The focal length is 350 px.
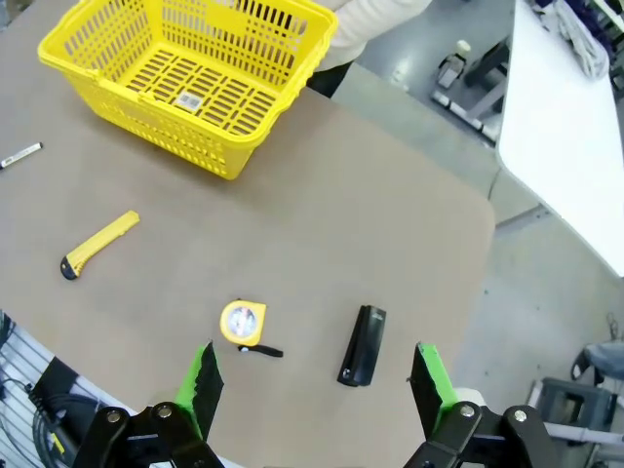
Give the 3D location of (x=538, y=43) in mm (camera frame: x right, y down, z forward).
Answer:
(793, -702, 915)

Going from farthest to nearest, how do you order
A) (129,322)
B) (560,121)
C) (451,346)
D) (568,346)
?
(568,346)
(560,121)
(451,346)
(129,322)

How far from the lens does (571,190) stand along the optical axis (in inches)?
29.47

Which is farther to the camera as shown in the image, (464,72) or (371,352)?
(464,72)

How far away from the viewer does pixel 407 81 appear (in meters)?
1.861

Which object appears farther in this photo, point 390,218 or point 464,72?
point 464,72

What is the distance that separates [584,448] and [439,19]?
3240 mm

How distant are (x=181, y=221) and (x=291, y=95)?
248 millimetres

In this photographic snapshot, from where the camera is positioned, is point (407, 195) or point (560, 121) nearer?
point (407, 195)

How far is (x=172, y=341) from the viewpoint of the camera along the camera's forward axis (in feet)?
1.473

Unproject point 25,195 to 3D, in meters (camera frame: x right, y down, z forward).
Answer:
(-0.465, -0.078, 0.436)

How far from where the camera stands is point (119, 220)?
46.0 centimetres

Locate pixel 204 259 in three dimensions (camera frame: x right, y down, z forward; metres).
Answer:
(-0.153, 0.023, 0.485)

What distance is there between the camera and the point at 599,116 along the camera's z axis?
0.921 metres

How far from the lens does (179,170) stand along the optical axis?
50.6 centimetres

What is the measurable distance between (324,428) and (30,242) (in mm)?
529

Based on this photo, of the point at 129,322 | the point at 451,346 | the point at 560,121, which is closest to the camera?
the point at 129,322

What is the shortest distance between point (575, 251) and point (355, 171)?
7.174 feet

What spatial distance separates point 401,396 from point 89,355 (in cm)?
46.9

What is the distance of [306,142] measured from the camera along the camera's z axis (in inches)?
22.19

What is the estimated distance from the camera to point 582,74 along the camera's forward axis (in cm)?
97.1

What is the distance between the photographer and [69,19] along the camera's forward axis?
1.079ft

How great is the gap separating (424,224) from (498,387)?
1487 mm
